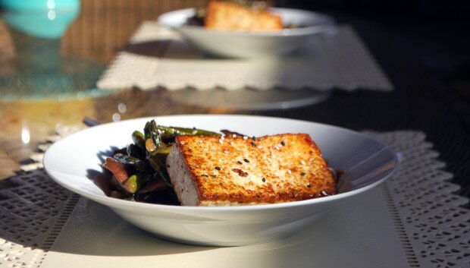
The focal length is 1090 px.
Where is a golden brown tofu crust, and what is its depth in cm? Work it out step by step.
Pixel: (255, 168)
Edge pixels: (186, 165), (333, 176)
Span in pixels = √((333 − 186)² + (176 − 165)²) = 147 px
Real span ≈ 9.6 cm
Distance from the camera = focal length × real span ÷ span in pixels = 1090 × 9.6 ÷ 147 = 71.2 cm
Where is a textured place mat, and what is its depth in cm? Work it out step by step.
Pixel: (270, 74)
Edge pixels: (111, 64), (379, 67)
Span in pixels = √((379 − 111)² + (67 − 64)²) = 268 px
Real span ≈ 31.3 cm
Distance from the camera = focal length × real span ÷ span in pixels = 1090 × 31.3 ÷ 268 = 127.3 cm
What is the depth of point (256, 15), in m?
1.34
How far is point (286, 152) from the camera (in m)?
0.73
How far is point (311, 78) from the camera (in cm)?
121.5
